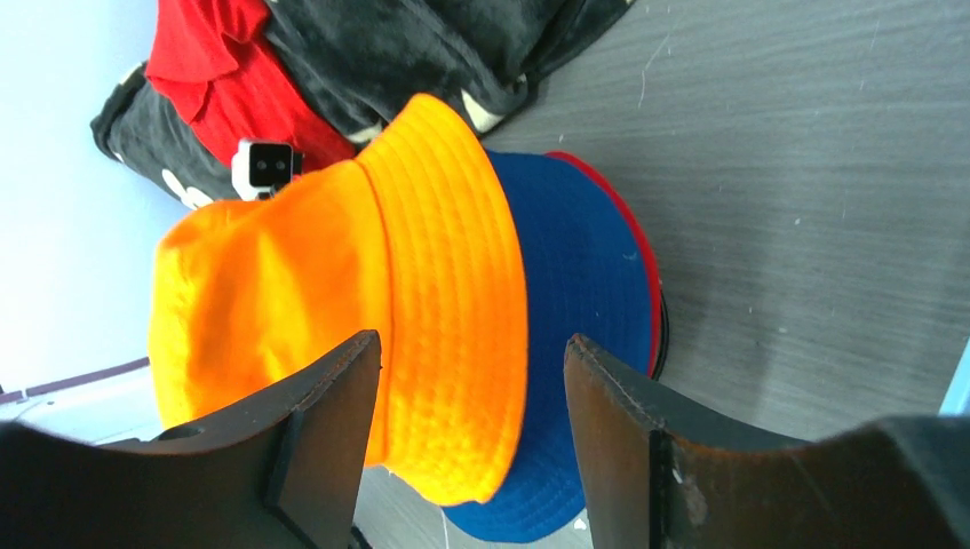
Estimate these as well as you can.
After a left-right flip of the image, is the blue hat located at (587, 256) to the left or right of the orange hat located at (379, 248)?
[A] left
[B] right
A
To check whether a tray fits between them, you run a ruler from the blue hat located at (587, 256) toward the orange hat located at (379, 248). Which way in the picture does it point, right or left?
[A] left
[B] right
A
